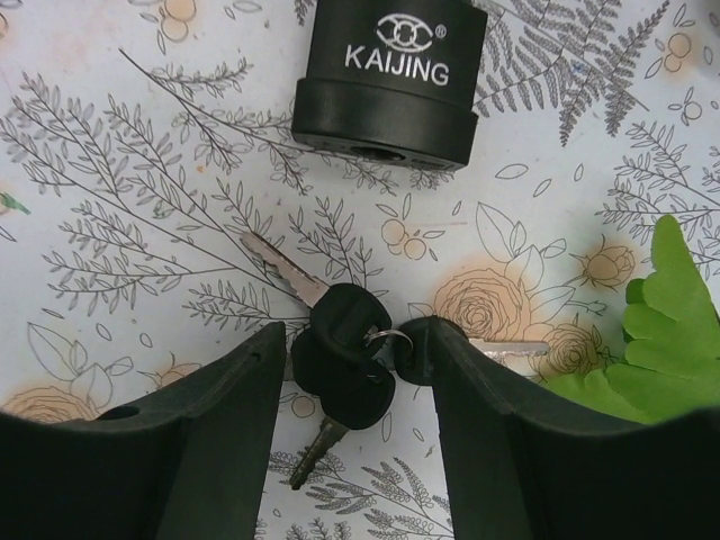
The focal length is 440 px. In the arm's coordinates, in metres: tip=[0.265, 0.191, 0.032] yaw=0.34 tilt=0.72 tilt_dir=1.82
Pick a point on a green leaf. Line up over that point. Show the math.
Green leaf: at (675, 326)
Spot straight below the gripper: (354, 324)
Error right in the picture ≈ 0.103 m
Error up in the picture ≈ 0.003 m
Picture right, in the arm's axes = (cos(yaw), sin(yaw)) = (cos(0.34), sin(0.34)) = (0.943, 0.333)
Picture up, in the arm's axes = (-sin(yaw), cos(yaw)) = (-0.333, 0.943)
Move = error right × picture right + error up × picture up = 0.103 × (0.943, 0.333) + 0.003 × (-0.333, 0.943) = (0.096, 0.037) m
Goal = tip + move = (0.265, 0.191) + (0.096, 0.037) = (0.361, 0.228) m
Length of the move = √(0.096² + 0.037²) = 0.103 m
Already lined up (within 0.02 m)? 0.103 ≥ 0.02, so no
